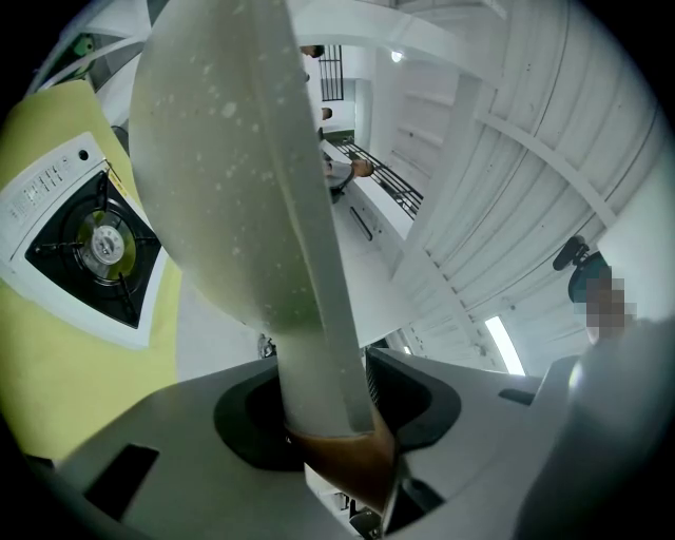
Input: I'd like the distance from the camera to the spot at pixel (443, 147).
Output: 118 cm
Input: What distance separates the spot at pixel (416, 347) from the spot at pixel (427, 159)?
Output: 576 cm
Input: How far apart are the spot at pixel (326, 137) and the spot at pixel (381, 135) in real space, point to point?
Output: 226 cm
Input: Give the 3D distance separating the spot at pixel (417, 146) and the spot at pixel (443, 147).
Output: 481 cm
